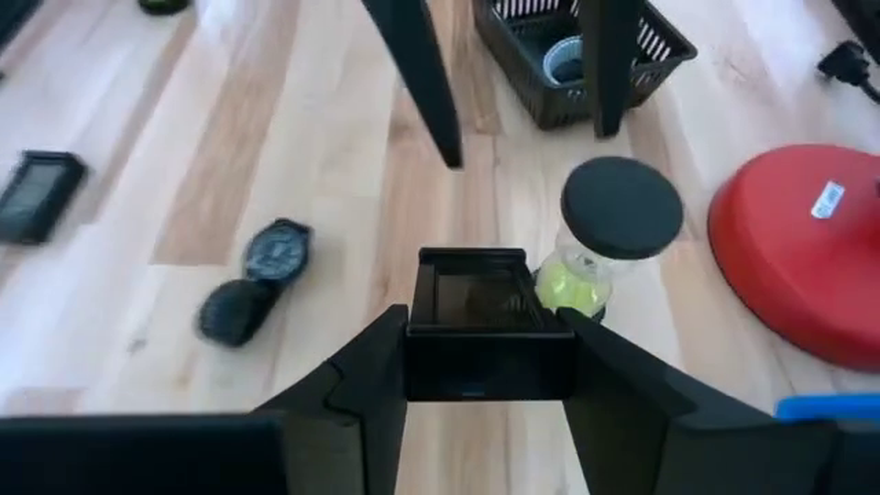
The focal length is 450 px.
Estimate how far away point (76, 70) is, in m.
0.35
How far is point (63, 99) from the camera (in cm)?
33.4
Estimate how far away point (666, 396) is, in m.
0.06
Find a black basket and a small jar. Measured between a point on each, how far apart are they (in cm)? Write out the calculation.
Black basket: pixel (520, 46), depth ≈ 30.1 cm
Small jar: pixel (622, 201), depth ≈ 17.4 cm
Difference across the image ≈ 11.9 cm
Depth difference = 30.1 - 17.4 = 12.7 cm
Straight-line distance = √(difference across the image² + depth difference²) = √(11.9² + 12.7²) = 17.4 cm
